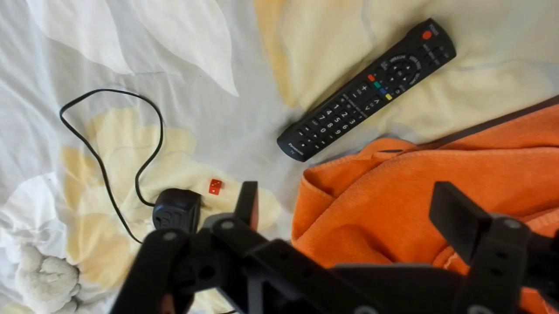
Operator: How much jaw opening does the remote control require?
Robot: I'd say 1.7 inches.
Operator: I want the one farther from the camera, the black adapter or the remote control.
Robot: Probably the black adapter.
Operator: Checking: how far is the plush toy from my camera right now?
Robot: Roughly 24.6 inches from the viewpoint.
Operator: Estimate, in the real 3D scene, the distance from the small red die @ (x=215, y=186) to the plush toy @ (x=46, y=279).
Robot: Roughly 17.5 inches.
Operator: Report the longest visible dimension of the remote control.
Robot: Roughly 8.3 inches.
